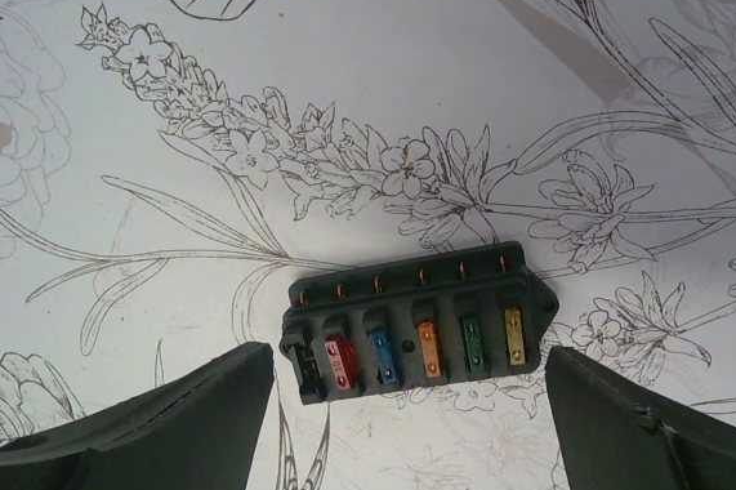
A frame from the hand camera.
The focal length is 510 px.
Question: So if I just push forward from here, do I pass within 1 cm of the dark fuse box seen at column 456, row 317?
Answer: no

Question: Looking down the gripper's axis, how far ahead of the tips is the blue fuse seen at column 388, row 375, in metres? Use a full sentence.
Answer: Projected onto the approach axis, the distance from the fingertips to the blue fuse seen at column 388, row 375 comes to 0.011 m.

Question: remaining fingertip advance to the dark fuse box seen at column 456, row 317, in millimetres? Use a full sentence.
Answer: Along the tool axis, the dark fuse box seen at column 456, row 317 sits beyond the tool tip by 26 mm.

